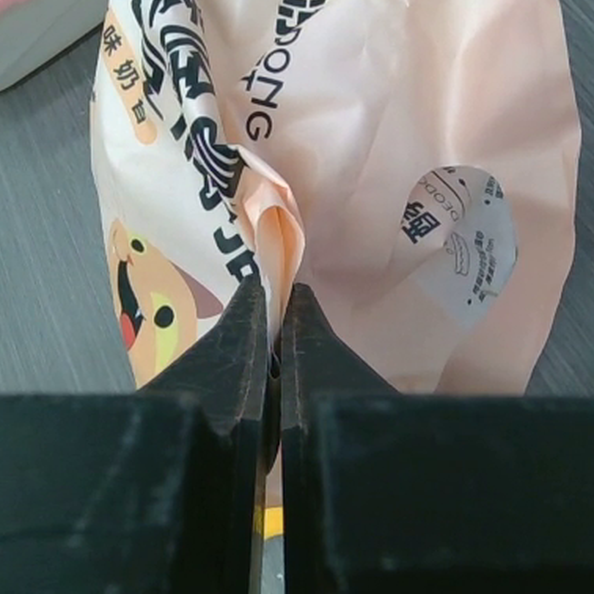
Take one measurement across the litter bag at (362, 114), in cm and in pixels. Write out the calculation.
Real size ≈ 13.8 cm
Opposite edges: (93, 108), (577, 119)
Apparent size = sqrt((577 - 93)^2 + (119 - 108)^2) = 484 px
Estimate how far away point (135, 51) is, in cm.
17.7
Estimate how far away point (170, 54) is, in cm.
15.4
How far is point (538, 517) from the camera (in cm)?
3.1
